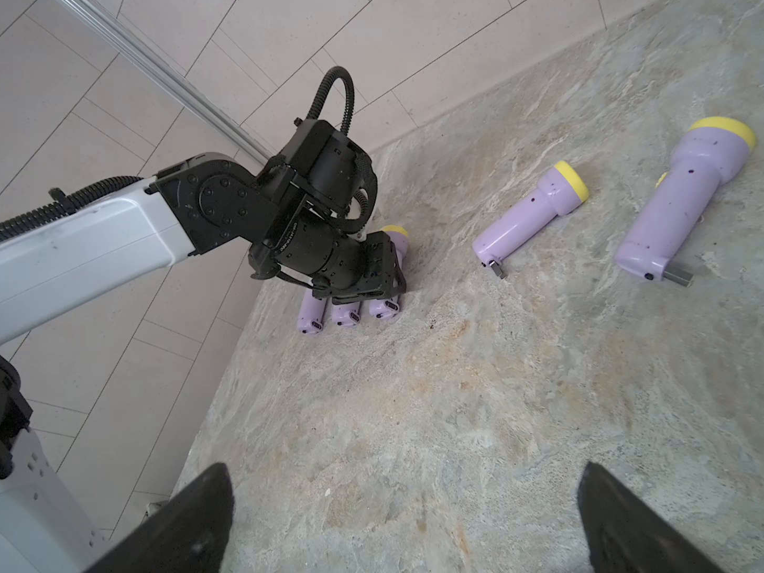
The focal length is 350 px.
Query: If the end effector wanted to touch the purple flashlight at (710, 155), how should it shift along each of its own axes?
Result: Right 23.2 centimeters, up 4.7 centimeters, forward 21.5 centimeters
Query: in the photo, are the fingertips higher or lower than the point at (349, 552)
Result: Higher
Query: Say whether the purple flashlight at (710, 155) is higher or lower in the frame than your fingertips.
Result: Higher
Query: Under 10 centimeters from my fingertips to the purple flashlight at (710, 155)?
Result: No
